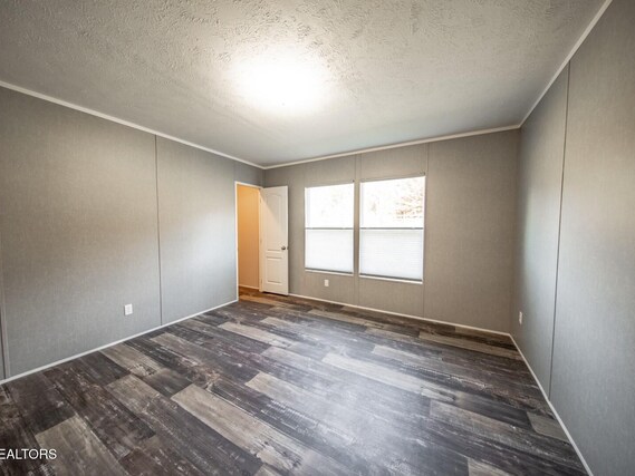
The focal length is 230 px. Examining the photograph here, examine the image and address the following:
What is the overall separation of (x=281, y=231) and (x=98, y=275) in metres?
2.75

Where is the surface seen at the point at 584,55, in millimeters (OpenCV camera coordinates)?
(1707, -1176, 1514)

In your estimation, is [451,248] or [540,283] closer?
[540,283]

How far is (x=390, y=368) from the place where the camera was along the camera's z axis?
7.44 ft

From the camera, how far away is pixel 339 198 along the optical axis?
13.3 feet

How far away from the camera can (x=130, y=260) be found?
9.05ft

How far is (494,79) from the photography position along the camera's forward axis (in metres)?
1.99

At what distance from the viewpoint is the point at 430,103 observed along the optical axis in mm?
2359

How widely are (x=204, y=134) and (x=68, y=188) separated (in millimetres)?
1576

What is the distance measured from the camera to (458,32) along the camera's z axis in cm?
150

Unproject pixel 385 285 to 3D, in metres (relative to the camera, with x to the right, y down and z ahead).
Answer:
(1.08, 0.77, 3.70)

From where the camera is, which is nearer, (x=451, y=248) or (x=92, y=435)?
(x=92, y=435)

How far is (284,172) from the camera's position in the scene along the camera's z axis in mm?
4526

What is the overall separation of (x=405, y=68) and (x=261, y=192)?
3.46 metres

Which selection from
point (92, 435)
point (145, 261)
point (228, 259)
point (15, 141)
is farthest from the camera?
point (228, 259)

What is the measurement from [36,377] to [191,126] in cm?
296

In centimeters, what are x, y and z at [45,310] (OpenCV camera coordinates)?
(-266, 70, 216)

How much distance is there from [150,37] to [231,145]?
203cm

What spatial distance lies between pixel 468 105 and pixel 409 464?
121 inches

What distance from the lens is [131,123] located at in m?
2.72

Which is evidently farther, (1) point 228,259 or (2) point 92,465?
(1) point 228,259

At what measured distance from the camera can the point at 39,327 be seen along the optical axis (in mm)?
2130

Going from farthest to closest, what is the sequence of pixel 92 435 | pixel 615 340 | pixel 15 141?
1. pixel 15 141
2. pixel 92 435
3. pixel 615 340
